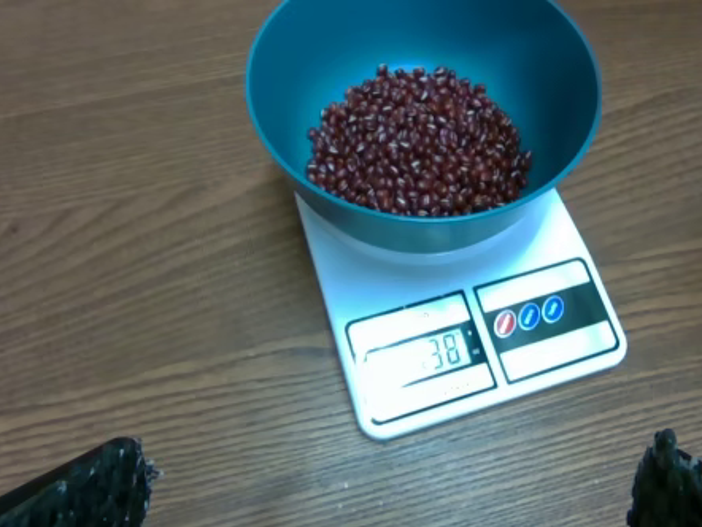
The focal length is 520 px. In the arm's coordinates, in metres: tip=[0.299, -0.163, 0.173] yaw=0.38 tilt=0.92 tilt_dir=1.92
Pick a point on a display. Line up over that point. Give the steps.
Display: at (423, 353)
Going straight down, the gripper lands at: (381, 514)
Offset right in the picture ≈ 0.019 m
Offset up in the picture ≈ 0.078 m
Picture right, in the arm's axes = (cos(yaw), sin(yaw)) = (cos(0.38), sin(0.38)) = (0.929, 0.371)
Picture up, in the arm's axes = (-sin(yaw), cos(yaw)) = (-0.371, 0.929)
Move = offset right × picture right + offset up × picture up = 0.019 × (0.929, 0.371) + 0.078 × (-0.371, 0.929) = (-0.011, 0.080) m
Goal = tip + move = (0.299, -0.163) + (-0.011, 0.080) = (0.288, -0.083) m
Length of the move = √((-0.011)² + 0.080²) = 0.081 m
Already lined up (within 0.02 m)? 0.081 ≥ 0.02, so no
